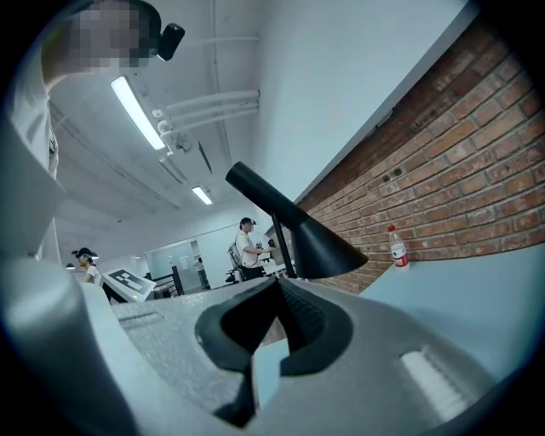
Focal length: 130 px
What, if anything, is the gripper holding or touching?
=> Apparently nothing.
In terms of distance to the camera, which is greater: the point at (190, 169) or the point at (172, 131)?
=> The point at (190, 169)
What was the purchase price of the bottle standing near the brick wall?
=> The photo cannot show that.
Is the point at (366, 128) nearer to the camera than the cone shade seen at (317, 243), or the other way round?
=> The cone shade seen at (317, 243)
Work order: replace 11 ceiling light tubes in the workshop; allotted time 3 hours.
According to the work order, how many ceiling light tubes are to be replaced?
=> The work order calls for 11 ceiling light tubes to be replaced.
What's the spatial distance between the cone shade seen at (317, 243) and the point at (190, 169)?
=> Approximately 260 centimeters
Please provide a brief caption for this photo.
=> Wrist-camera view of a black lamp beside a brick wall
